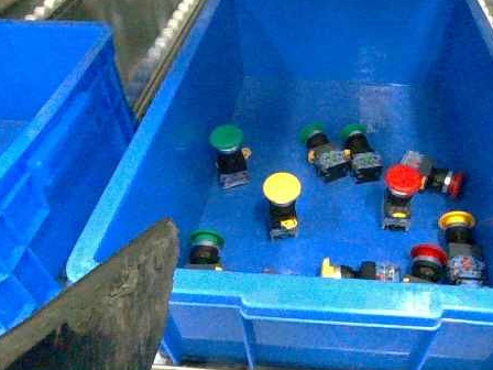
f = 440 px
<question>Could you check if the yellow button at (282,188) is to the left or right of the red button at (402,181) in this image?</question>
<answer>left</answer>
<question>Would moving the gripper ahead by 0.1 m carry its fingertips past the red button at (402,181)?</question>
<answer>Nope.</answer>
